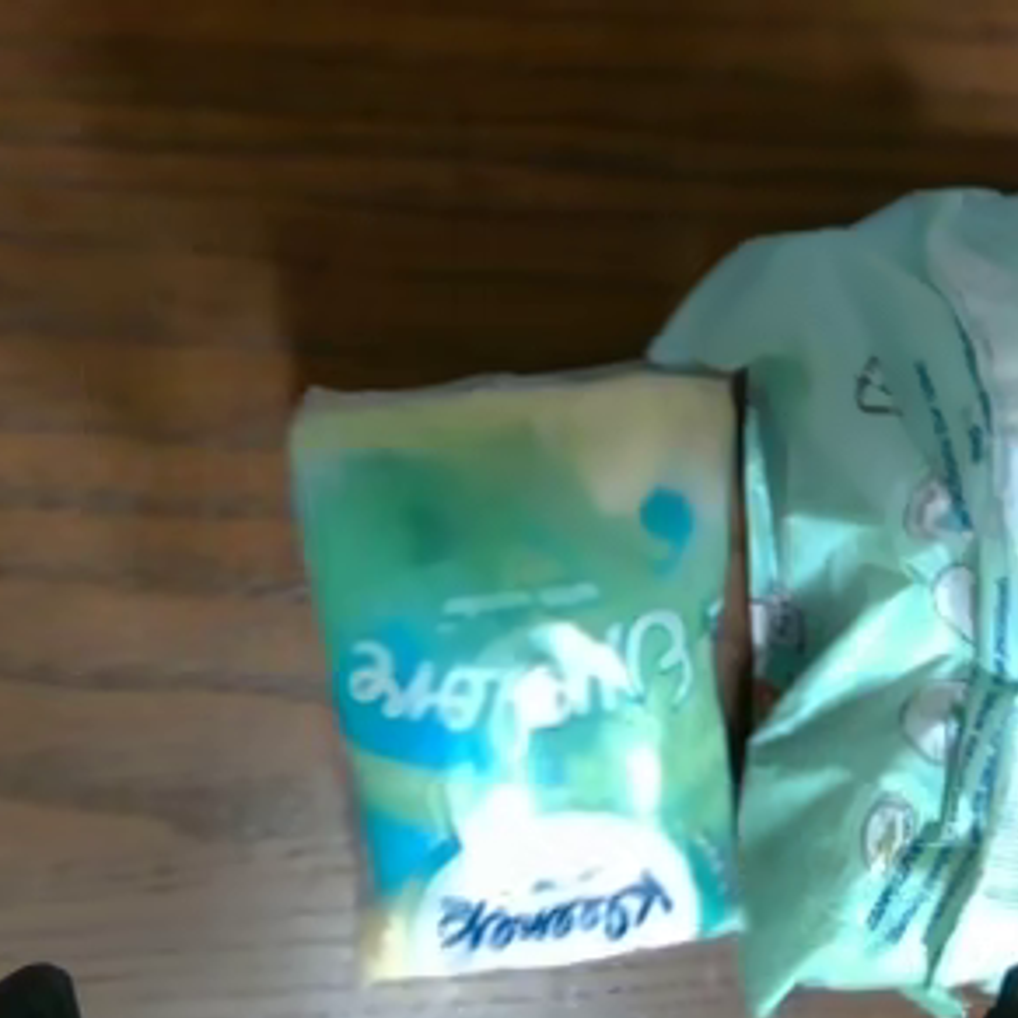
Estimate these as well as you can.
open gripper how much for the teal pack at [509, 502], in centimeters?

4.4 cm.

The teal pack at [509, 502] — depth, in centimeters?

12.5 cm.

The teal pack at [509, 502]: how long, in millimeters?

71 mm.

